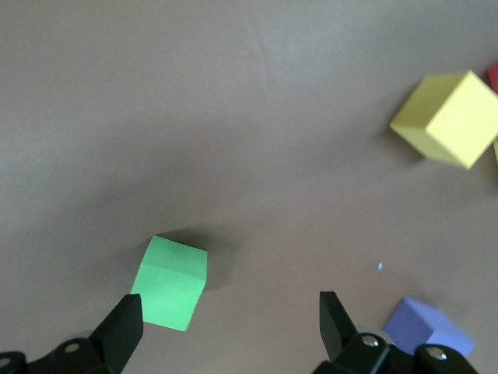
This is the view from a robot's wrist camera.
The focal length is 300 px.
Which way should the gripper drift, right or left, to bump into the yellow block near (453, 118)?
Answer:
right
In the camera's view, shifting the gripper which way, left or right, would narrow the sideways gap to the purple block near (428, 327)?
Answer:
right
